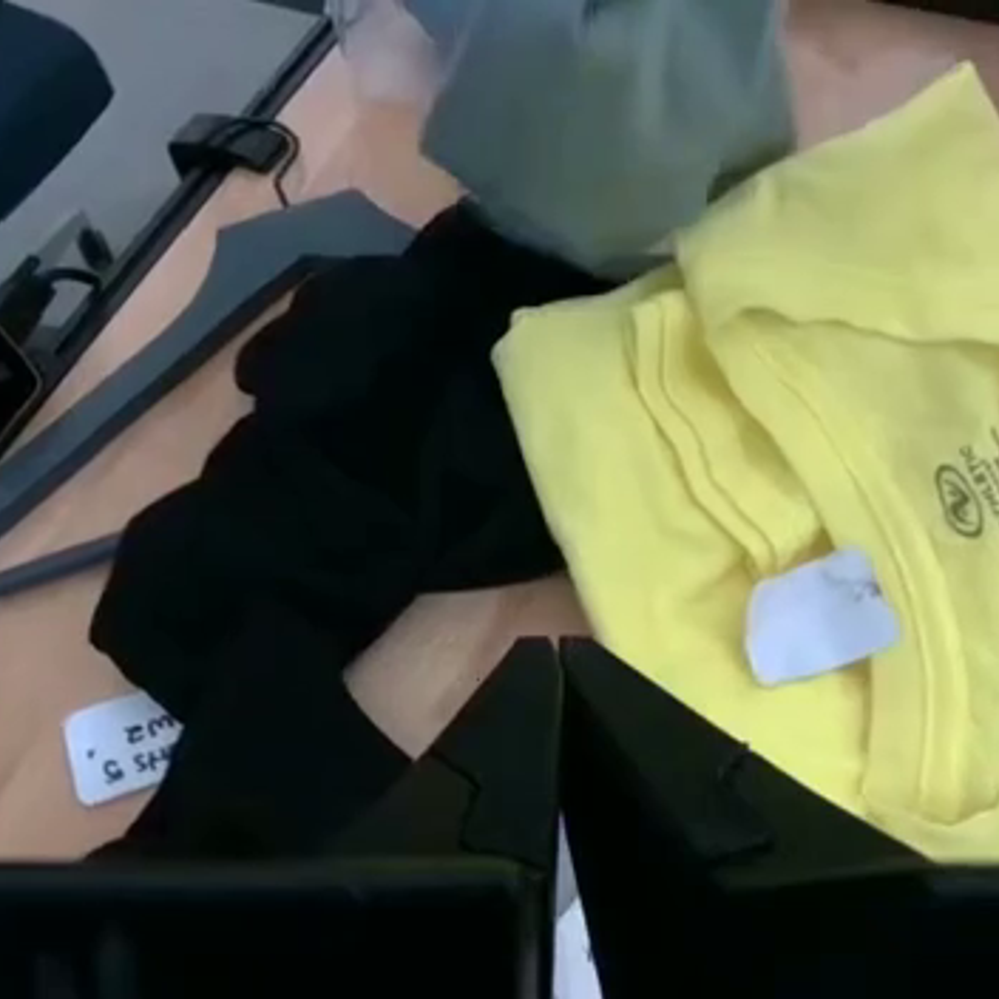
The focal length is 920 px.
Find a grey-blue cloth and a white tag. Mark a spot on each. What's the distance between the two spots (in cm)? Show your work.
Grey-blue cloth: at (611, 109), depth ≈ 30.5 cm
White tag: at (818, 611), depth ≈ 29.5 cm
Gap in the image plane ≈ 17.9 cm
Depth gap = 30.5 - 29.5 = 1.0 cm
Straight-line distance = sqrt(gap in the image plane^2 + depth gap^2) = sqrt(17.9^2 + 1.0^2) = 17.9 cm
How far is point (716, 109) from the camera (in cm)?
31.7
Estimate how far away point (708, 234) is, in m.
0.32
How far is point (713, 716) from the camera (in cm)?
28.8
